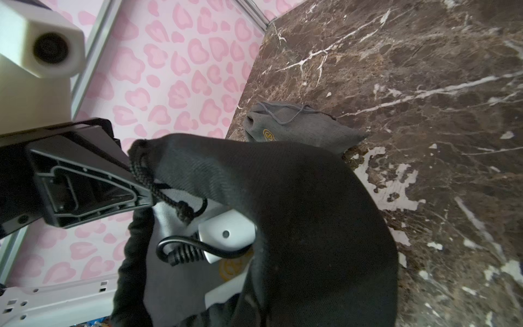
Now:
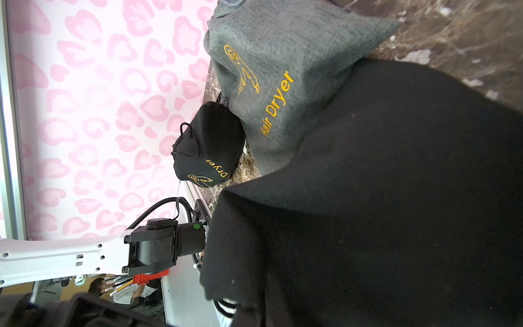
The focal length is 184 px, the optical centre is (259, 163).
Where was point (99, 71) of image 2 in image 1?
[138, 130]
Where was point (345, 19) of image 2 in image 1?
[342, 128]
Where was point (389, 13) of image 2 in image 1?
[362, 127]
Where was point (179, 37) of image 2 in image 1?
[205, 112]
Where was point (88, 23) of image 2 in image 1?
[142, 97]
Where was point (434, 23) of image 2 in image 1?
[384, 135]
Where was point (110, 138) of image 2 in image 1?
hidden
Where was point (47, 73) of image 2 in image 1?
hidden
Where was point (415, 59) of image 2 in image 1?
[378, 151]
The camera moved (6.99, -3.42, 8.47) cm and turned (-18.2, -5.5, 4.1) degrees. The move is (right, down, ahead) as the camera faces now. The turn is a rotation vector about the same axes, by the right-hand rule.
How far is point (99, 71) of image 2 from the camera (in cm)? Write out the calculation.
Same point in image 1: (138, 130)
Lens distortion: small, but non-square pixels can throw off triangulation
Depth: about 46.3 cm
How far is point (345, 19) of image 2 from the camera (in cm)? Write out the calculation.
Same point in image 1: (342, 128)
Lens distortion: small, but non-square pixels can throw off triangulation
Depth: about 13.1 cm
